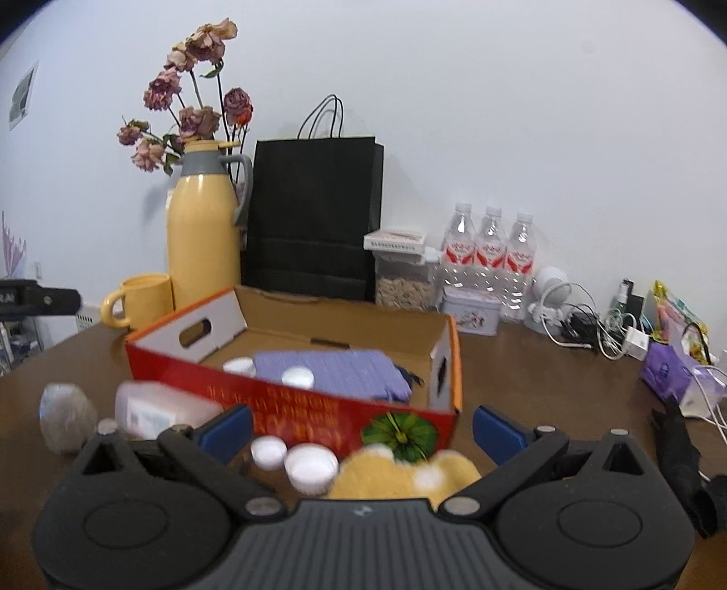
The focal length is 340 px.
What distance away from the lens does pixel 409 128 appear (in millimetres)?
599

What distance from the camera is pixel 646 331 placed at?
546 millimetres

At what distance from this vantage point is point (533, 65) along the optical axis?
0.481 m

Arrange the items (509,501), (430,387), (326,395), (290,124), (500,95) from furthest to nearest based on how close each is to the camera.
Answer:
(290,124), (500,95), (430,387), (326,395), (509,501)

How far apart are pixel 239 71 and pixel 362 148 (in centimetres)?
44.7

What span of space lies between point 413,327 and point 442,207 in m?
0.326

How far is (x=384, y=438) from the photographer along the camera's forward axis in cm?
24.9

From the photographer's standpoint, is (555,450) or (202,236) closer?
(555,450)

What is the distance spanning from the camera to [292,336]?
1.629 ft

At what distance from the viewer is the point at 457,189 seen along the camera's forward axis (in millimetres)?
623

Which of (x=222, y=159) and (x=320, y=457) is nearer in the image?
(x=320, y=457)

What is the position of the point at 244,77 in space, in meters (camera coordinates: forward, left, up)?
(0.616, 0.289, 0.604)

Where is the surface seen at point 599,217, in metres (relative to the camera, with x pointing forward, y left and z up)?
(0.565, -0.500, 0.233)

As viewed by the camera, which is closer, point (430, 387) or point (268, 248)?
point (430, 387)

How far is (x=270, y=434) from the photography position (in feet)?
0.911

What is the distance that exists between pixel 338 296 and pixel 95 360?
438 mm

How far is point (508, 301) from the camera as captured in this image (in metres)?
0.637

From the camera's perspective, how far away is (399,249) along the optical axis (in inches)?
21.19

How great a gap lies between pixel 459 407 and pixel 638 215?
0.687 m

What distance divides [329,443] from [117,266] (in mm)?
1051

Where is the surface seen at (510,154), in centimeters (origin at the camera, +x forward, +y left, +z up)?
(57.2, -29.4, 34.8)

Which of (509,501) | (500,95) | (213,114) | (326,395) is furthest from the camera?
(500,95)

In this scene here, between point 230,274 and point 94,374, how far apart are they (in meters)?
0.296
